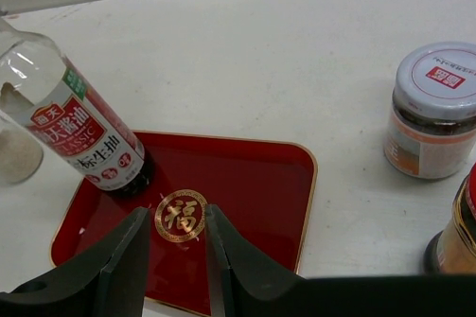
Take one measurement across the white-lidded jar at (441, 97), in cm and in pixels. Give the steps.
Physical size: about 10.3 cm
Edges: (428, 177), (451, 41)
Size in pixels = sqrt((451 - 428)^2 + (177 - 41)^2) = 138 px
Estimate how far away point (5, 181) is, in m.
0.474
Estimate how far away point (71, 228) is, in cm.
38.5
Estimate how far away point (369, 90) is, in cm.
36.8
